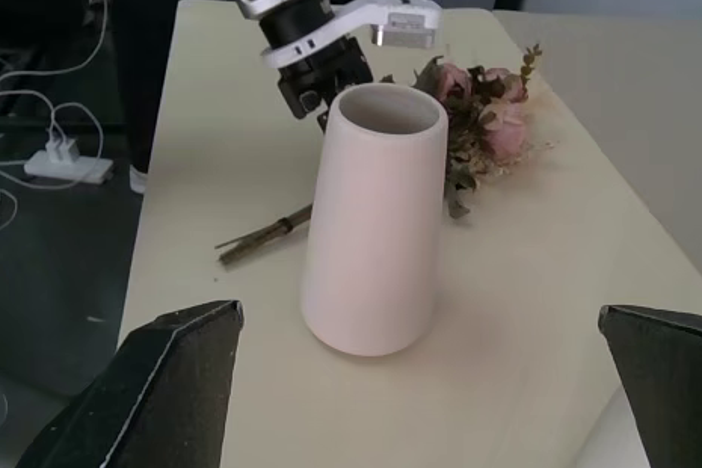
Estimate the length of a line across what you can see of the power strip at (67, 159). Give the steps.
Real span ≈ 21.5 cm
Edge pixels: (33, 155), (112, 165)
Span in the image = √((112 - 33)² + (165 - 155)²) = 80 px
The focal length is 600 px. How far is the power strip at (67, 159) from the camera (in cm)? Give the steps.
Distance from the camera = focal length × real span / span in the image = 600 × 21.5 / 80 = 161.2 cm
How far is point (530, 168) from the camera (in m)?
0.534
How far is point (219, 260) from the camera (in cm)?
38.9
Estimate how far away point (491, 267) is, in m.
0.426
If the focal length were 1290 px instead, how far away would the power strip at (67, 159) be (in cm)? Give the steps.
Distance from the camera = focal length × real span / span in the image = 1290 × 21.5 / 80 = 346.7 cm
